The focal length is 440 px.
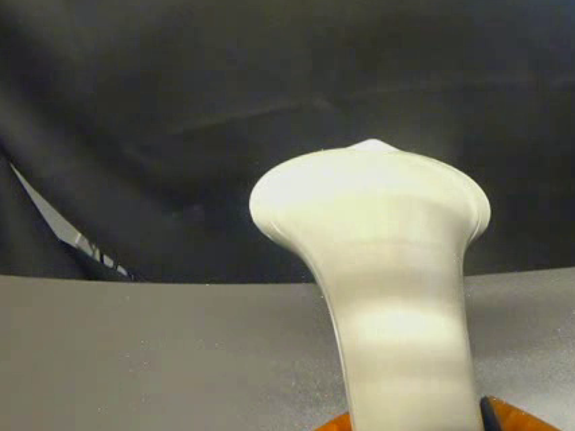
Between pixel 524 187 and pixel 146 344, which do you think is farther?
pixel 524 187

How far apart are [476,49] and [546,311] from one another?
0.467 meters

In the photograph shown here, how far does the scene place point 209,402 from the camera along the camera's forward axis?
174mm

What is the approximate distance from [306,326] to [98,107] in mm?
578

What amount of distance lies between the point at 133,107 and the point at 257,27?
0.752 ft

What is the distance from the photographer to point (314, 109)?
0.605 metres

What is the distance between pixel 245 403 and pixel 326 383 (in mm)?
36

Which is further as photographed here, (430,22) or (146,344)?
(430,22)

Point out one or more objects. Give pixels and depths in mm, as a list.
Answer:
- grey bench [123,372]: 197 mm

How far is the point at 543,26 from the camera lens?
0.443 meters

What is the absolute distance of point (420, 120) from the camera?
0.595 meters

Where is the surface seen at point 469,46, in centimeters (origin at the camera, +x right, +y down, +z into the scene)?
(21.7, -25.4, 49.5)

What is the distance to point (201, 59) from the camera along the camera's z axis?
0.556 m

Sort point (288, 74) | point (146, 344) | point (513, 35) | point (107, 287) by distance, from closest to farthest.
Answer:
point (146, 344) → point (107, 287) → point (513, 35) → point (288, 74)

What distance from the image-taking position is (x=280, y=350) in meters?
0.183

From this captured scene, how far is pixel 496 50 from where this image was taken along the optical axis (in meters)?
0.489

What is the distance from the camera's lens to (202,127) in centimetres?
64.2

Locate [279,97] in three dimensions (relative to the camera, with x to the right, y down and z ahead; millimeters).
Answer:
(-19, -184, 594)
